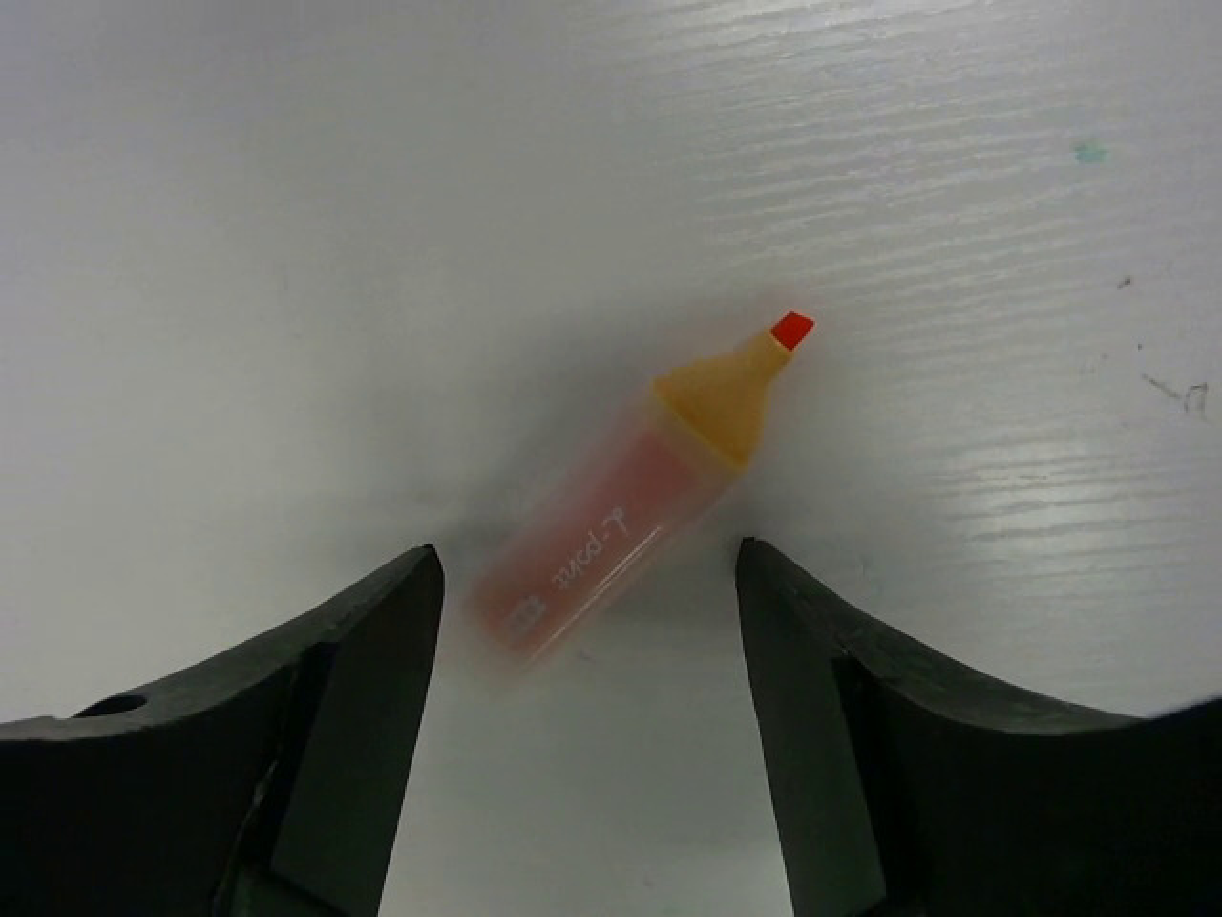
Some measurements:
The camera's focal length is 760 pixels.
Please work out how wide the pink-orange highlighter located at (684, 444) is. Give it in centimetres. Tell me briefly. The real-world width of the pink-orange highlighter located at (684, 444) is close to 2.2 cm.
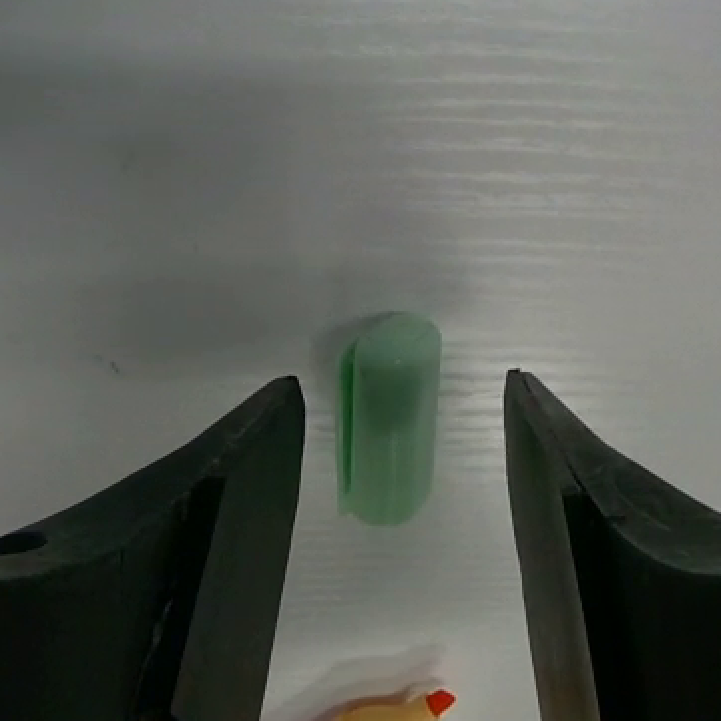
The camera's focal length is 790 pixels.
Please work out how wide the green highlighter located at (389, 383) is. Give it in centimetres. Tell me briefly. The real-world width of the green highlighter located at (389, 383) is close to 2.1 cm.
